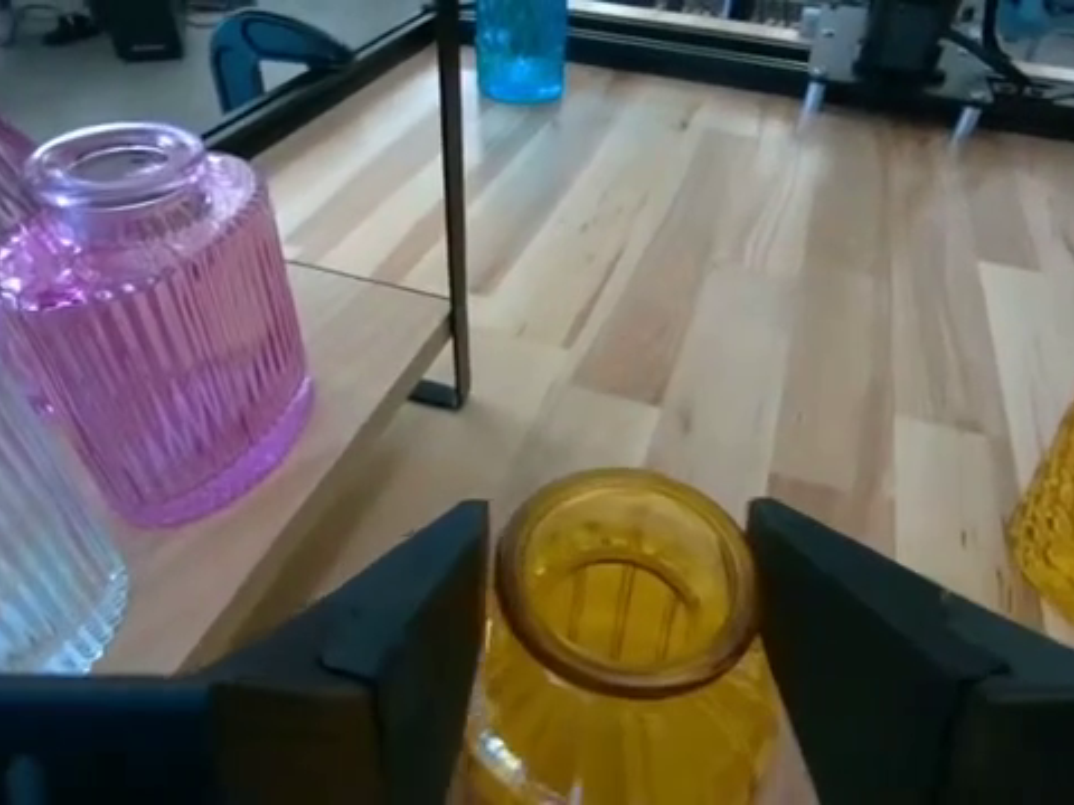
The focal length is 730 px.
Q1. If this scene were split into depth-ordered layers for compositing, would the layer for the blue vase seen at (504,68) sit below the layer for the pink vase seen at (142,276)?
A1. yes

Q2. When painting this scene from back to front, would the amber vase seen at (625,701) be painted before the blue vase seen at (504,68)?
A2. no

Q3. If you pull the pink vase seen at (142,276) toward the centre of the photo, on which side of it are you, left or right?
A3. right

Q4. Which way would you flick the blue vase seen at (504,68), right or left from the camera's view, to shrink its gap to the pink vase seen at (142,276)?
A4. left

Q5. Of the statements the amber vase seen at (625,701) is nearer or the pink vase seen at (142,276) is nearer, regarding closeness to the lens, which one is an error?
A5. the pink vase is nearer

